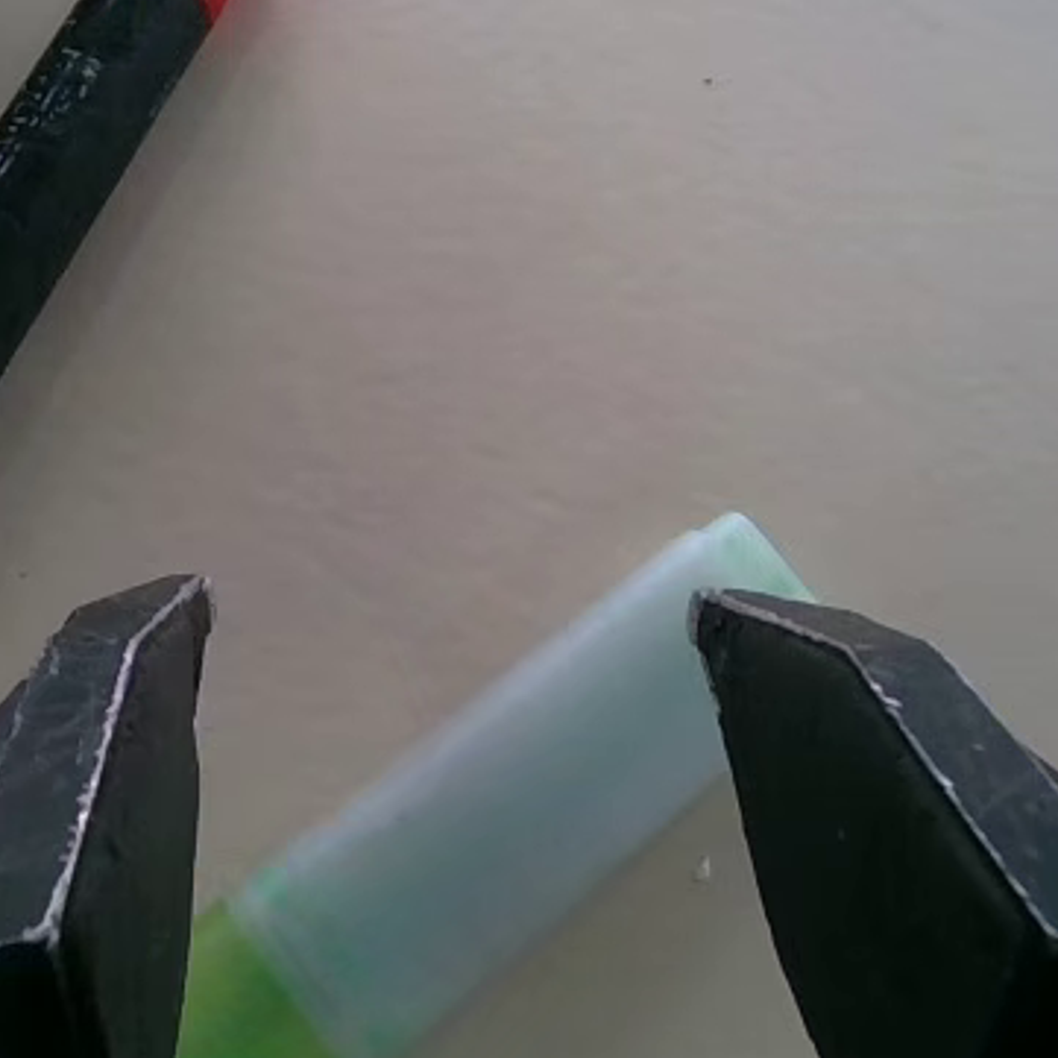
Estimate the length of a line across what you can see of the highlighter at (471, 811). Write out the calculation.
Real span: about 2.4 cm
Endpoints: (419, 746), (558, 920)
Span in the image = sqrt((558 - 419)^2 + (920 - 746)^2) = 223 px
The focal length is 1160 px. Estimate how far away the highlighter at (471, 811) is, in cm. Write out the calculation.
Distance from the camera = focal length * real span / span in the image = 1160 * 2.4 / 223 = 12.5 cm
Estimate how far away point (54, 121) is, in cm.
15.2
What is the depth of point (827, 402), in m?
0.151
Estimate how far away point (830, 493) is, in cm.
14.6
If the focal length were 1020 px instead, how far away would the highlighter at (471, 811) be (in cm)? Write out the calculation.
Distance from the camera = focal length * real span / span in the image = 1020 * 2.4 / 223 = 11.0 cm
